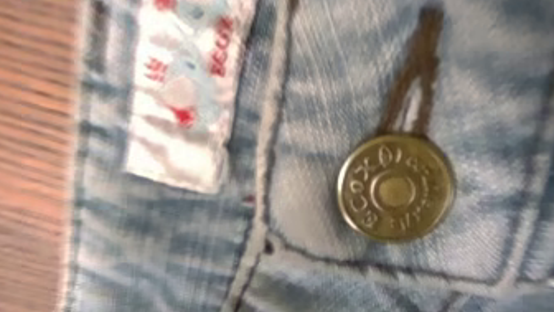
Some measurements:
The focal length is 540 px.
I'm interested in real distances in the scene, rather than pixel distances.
Q: How much is the distance from the point at (37, 180) to the point at (152, 167)? A rough figure will do.
A: 3 centimetres
Q: How much is the distance from the point at (335, 284) to the point at (472, 207)? A rough figure will do.
A: 3 centimetres
Q: How much is the distance from the point at (533, 118) to the point at (124, 225)? A rough figure will do.
A: 8 centimetres
Q: How far back from the lens is the point at (37, 180)? A rough figure will do.
A: 11 centimetres
Q: More than 6 centimetres between the camera and the point at (472, 207)? Yes or no?
A: yes
Q: Range to the point at (332, 306)? A rough figure will do.
A: 11 centimetres
Q: Would you say the point at (124, 225) lies more than 6 centimetres from where the camera is? Yes or no?
A: yes
